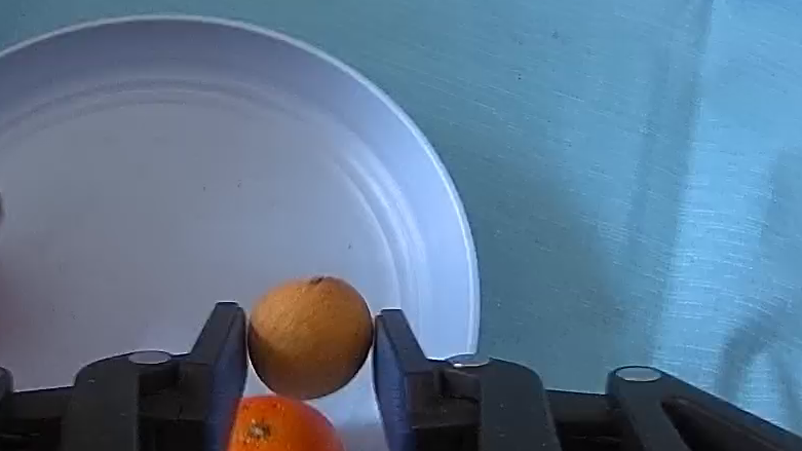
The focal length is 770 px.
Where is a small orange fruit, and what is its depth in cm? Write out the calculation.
Position in the image: (308, 326)
Edge pixels: (310, 277), (310, 399)
Size in the image = 399 - 277 = 122 px
Actual size ≈ 2.1 cm
Depth = focal length × actual size / size in the image = 770 × 2.1 / 122 = 13.3 cm
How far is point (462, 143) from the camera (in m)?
0.269
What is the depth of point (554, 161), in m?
0.263
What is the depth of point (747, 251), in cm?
23.6
